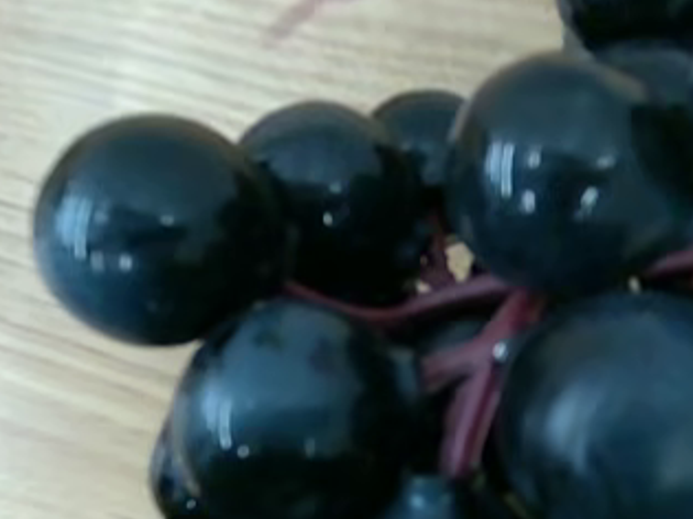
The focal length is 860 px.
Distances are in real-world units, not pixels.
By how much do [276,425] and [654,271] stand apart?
4.0 cm

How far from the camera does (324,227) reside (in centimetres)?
9.5

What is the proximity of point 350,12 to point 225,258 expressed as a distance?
3.43 inches

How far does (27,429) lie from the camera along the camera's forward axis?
169 mm

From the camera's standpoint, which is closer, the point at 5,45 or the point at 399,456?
the point at 399,456

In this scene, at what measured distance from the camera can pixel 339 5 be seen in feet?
0.523

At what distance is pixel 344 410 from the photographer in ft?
0.266

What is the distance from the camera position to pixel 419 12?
15.6cm

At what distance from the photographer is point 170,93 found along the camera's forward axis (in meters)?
0.165

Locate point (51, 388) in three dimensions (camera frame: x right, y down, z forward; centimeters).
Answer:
(-5.5, 2.5, 16.8)

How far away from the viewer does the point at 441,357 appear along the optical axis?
0.297 ft

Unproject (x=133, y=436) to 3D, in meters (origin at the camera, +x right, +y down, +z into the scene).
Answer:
(-0.039, 0.033, 0.165)

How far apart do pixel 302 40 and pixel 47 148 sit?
52 mm

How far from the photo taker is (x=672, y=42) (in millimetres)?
96

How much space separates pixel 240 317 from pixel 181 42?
0.306ft

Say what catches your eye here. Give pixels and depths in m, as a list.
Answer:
- grapes [566, 245]: 0.078 m

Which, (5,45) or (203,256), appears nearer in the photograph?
(203,256)
